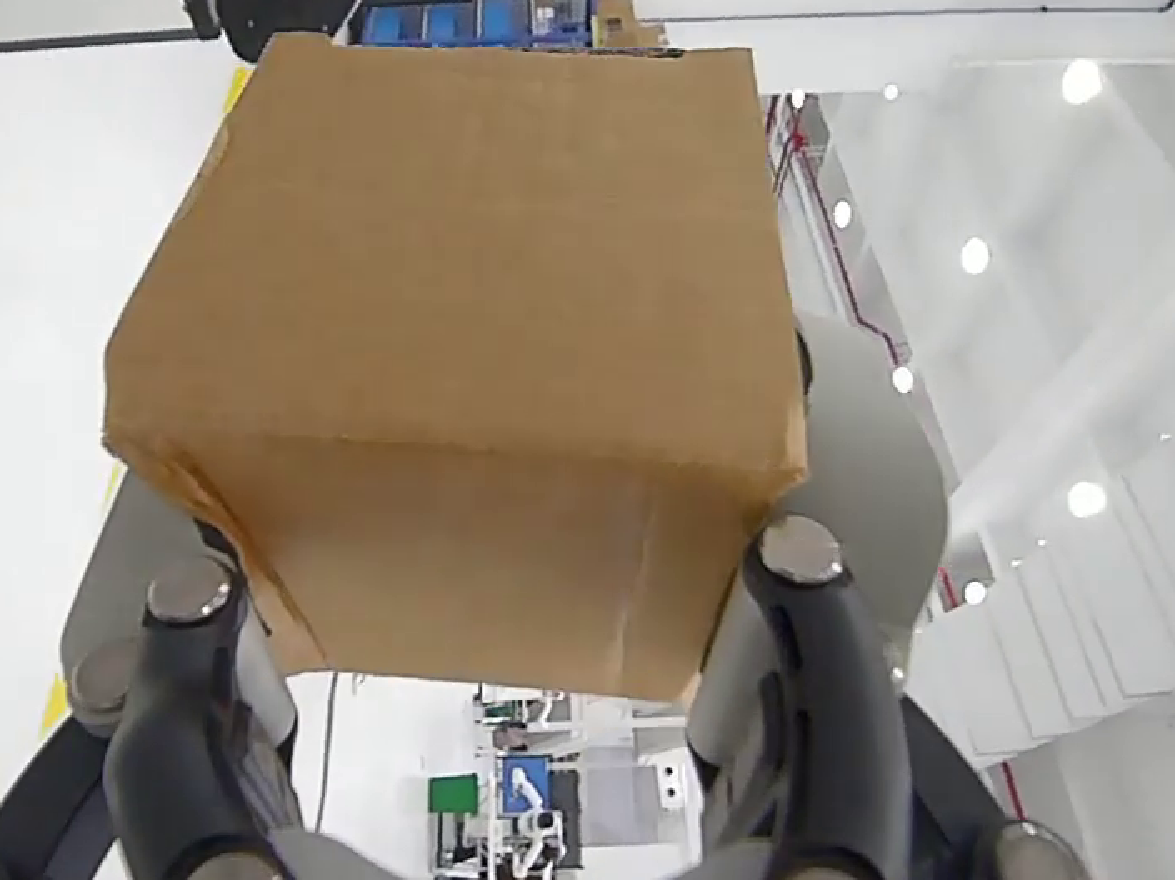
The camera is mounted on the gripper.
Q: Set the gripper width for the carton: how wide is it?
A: 3.1 inches
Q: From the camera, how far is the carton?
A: 3.6 inches
